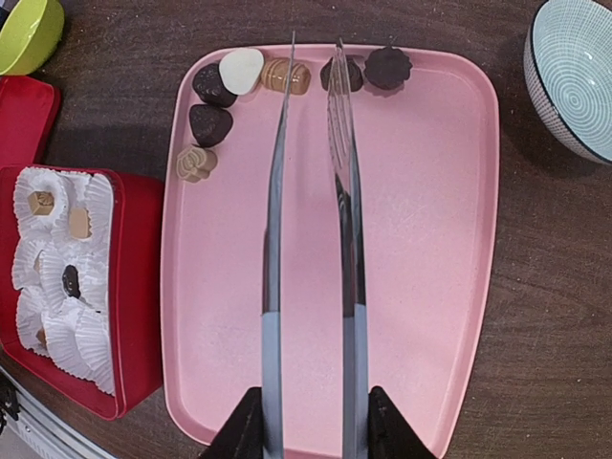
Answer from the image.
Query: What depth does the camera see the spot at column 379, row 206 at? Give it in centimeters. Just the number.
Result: 20.0
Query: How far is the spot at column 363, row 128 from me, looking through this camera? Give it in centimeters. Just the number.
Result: 20.0
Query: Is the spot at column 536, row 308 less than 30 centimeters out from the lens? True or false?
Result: True
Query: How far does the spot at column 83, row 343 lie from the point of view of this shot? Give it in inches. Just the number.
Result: 8.6
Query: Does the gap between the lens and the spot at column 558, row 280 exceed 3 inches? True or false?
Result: True
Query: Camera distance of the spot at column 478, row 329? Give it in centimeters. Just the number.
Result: 18.0
